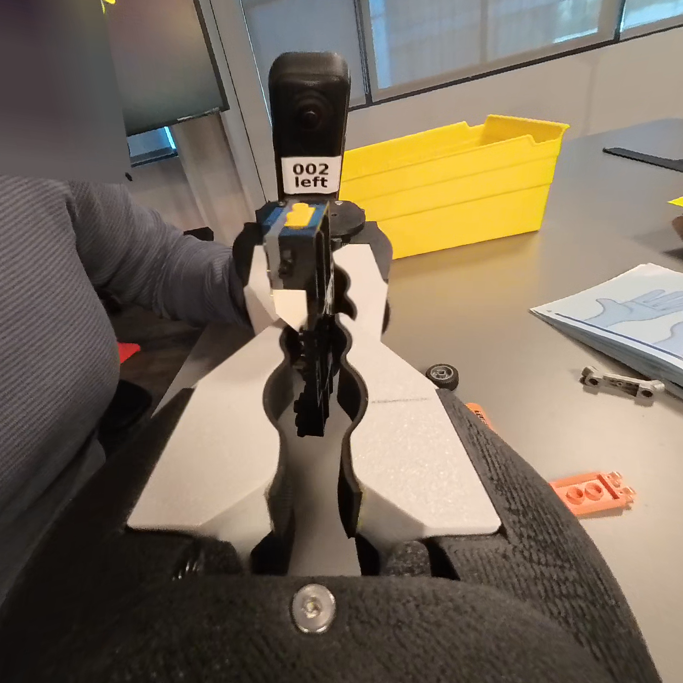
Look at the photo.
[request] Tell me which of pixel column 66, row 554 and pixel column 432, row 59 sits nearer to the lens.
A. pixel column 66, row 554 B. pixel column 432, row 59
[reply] A
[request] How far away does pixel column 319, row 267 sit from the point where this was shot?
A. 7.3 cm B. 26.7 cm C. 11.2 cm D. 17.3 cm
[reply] C
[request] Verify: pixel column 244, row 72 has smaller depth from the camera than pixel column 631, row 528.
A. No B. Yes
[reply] A
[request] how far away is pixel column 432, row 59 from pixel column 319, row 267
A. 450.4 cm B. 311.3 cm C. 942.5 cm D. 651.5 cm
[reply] B
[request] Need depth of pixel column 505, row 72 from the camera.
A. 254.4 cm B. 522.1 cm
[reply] A
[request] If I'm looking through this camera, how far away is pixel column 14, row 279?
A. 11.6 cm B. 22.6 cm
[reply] B
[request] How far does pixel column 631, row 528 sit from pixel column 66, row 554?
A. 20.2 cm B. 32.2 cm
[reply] A
